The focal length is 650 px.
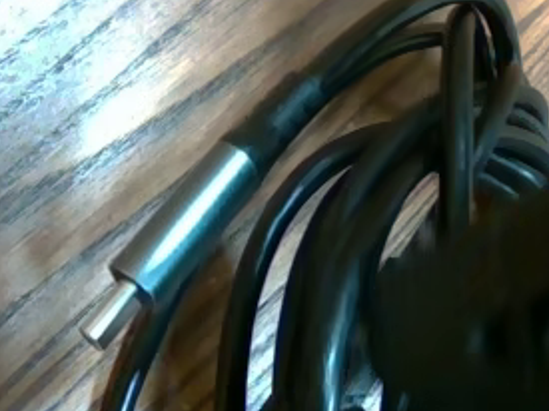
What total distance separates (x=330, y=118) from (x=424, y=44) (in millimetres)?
27

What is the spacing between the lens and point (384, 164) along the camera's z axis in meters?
0.10

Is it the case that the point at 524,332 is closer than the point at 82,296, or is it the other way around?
the point at 524,332

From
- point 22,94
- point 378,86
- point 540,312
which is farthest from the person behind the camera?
point 378,86

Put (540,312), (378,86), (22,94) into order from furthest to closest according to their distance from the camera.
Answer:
(378,86) → (22,94) → (540,312)

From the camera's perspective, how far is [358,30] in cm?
13.3

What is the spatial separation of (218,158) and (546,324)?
0.07 m

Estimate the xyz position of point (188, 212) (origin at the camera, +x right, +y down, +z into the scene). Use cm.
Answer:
(-1.5, 0.1, 11.6)

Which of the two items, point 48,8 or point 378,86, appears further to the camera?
point 378,86

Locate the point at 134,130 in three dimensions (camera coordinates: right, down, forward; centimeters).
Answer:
(-2.4, -1.3, 11.6)

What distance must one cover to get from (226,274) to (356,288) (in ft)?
0.13

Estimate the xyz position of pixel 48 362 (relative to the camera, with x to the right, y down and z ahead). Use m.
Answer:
(-0.037, 0.026, 0.111)

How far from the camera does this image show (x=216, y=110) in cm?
12.3

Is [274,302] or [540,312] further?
[274,302]

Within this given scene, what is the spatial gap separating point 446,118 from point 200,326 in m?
0.06

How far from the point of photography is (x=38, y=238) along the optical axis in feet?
0.36

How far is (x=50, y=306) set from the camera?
0.11 metres

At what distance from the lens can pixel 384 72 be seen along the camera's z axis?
0.14m

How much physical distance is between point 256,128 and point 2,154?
43 millimetres

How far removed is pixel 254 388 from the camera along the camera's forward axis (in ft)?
0.42

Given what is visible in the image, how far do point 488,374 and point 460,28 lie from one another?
72 millimetres

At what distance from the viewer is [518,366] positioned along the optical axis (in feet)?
0.22

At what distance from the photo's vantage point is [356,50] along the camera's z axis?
13.1cm
